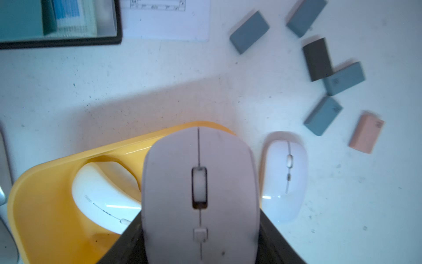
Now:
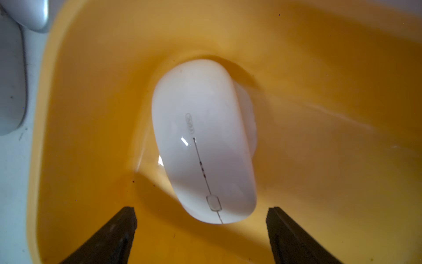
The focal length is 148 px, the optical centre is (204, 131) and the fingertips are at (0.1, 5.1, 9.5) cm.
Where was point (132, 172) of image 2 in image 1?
[91, 237]
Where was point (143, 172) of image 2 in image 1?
[97, 232]
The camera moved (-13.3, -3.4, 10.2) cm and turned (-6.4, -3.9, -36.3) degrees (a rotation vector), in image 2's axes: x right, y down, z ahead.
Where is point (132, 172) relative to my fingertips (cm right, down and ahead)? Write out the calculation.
In image 1: (91, 237)
Lens distortion: small, but non-square pixels can throw off triangulation
Estimated depth ≈ 13.8 cm
Right of the camera ≈ -6.7 cm
Down from the camera ≈ 3.6 cm
From the fingertips = (right, down, depth) − fingertips = (-6.7, 3.6, 13.8) − (0.1, 5.1, 9.5) = (-6.8, -1.5, 4.3) cm
Between the fingers? no
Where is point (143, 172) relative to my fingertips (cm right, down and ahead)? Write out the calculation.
In image 1: (97, 232)
Lens distortion: small, but non-square pixels can throw off triangulation
Estimated depth ≈ 13.8 cm
Right of the camera ≈ -5.7 cm
Down from the camera ≈ 3.5 cm
From the fingertips = (right, down, depth) − fingertips = (-5.7, 3.5, 13.8) − (0.1, 5.1, 9.5) = (-5.8, -1.6, 4.3) cm
Between the fingers? no
